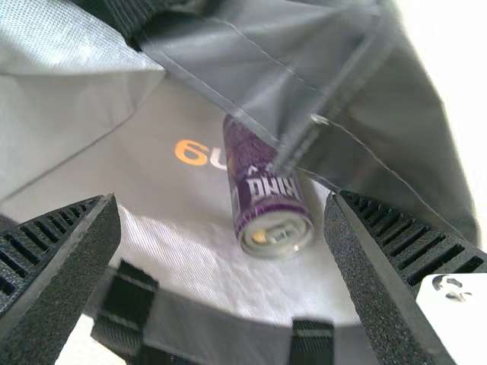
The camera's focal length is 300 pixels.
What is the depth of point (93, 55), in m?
0.161
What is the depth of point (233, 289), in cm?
21.0
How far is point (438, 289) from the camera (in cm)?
6.2
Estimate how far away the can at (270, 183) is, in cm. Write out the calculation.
Real span ≈ 5.7 cm
Opposite edges: (230, 189), (297, 179)
Span in the image = √((297 − 230)² + (189 − 179)²) = 68 px
Depth = focal length × real span ÷ span in the image = 300 × 5.7 ÷ 68 = 25.1 cm
